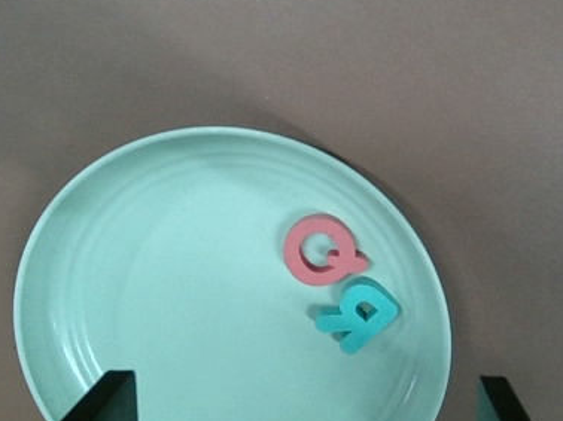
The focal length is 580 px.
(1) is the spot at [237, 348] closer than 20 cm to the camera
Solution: nope
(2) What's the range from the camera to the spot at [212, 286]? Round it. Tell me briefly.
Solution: About 28 cm.
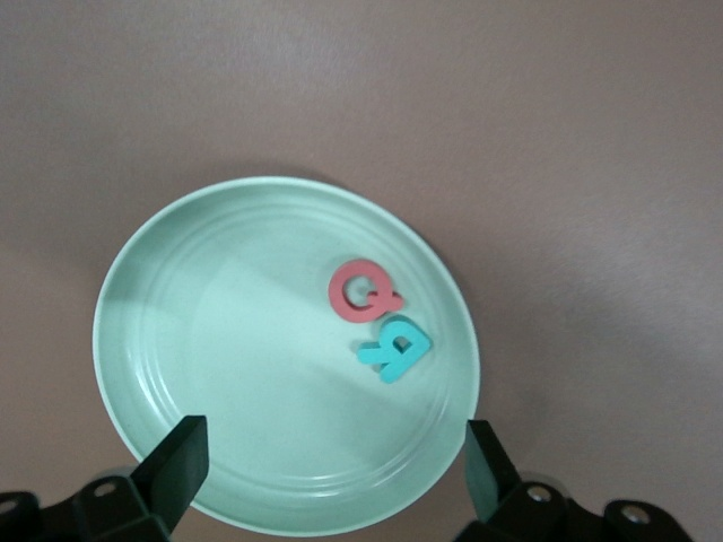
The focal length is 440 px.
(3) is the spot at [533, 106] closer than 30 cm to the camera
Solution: yep
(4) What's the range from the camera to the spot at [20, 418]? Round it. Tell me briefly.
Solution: About 27 cm.
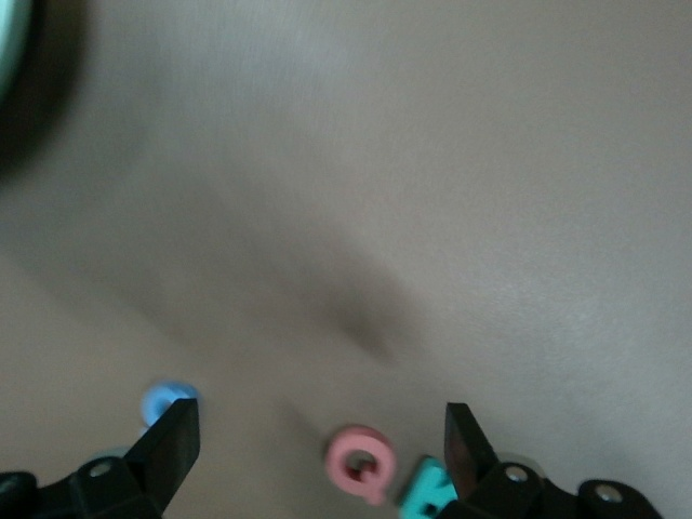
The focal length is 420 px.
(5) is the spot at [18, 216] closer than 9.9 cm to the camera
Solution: nope
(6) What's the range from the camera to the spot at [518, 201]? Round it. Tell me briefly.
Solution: About 19 cm.
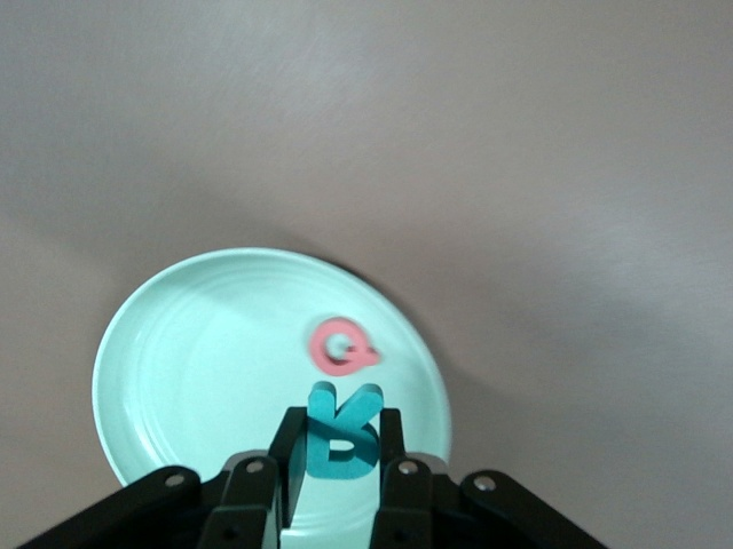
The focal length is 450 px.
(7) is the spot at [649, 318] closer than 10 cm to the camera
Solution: nope
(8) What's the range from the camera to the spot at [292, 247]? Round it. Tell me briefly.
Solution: About 24 cm.
